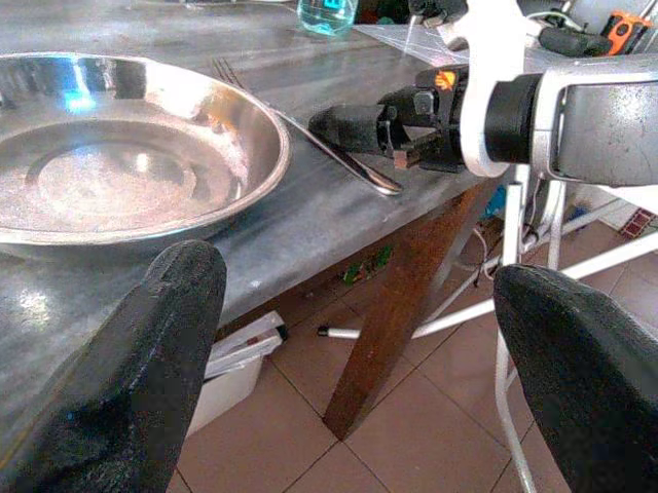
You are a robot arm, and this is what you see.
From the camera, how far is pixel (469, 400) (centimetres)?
100.4cm, roughly.
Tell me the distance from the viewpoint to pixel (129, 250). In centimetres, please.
Pixel (129, 250) sits about 15.0cm away.
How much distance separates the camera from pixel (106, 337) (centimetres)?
Close to 6.3cm.
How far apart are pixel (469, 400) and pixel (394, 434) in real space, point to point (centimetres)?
Best guess: 23.0cm.
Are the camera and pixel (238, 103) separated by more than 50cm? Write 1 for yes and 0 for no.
0
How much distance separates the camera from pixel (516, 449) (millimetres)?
Roughly 846mm.
